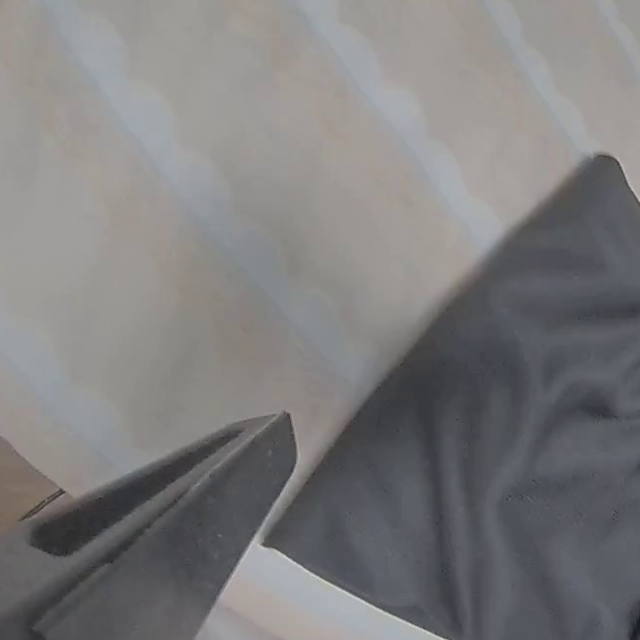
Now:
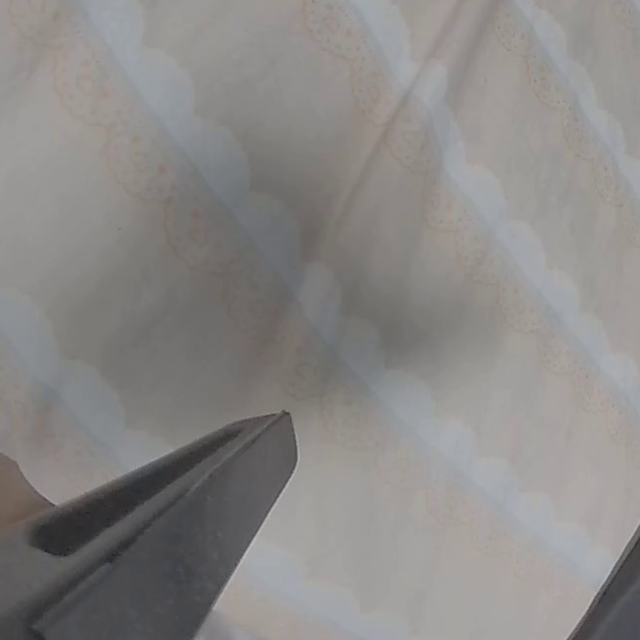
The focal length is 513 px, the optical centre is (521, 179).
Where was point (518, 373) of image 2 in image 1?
[241, 64]
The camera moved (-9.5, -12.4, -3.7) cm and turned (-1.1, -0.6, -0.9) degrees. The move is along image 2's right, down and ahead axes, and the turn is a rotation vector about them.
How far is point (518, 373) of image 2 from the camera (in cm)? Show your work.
Same point in image 1: (241, 64)
Lens distortion: too large to triangulate
Depth by eye ≈ 20.2 cm
